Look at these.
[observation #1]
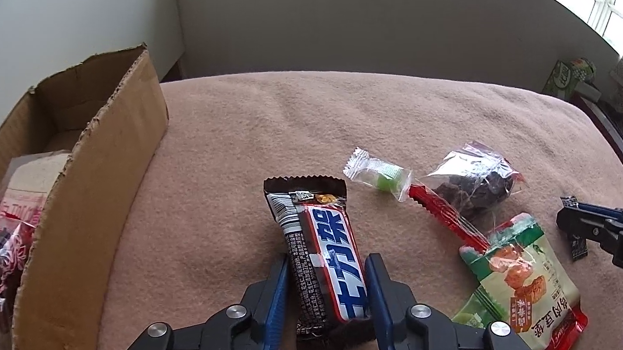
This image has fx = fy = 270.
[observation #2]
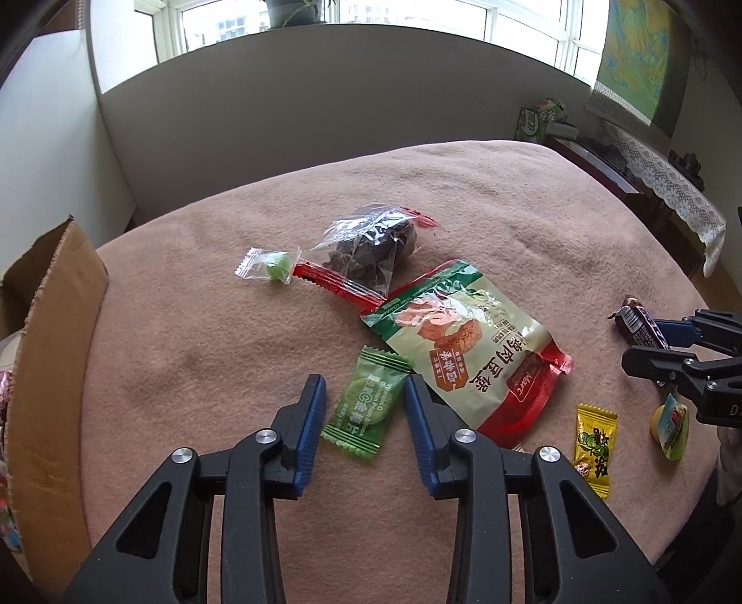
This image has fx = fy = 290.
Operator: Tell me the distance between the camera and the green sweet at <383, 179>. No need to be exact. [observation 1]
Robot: 0.15 m.
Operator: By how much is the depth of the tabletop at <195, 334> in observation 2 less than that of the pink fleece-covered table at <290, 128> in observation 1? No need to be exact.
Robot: 0.04 m.
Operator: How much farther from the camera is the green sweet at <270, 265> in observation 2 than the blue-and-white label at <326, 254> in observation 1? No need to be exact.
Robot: 0.04 m.
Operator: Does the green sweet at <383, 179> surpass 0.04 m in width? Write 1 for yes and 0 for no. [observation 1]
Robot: 0
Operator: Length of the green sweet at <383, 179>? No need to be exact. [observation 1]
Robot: 0.04 m.
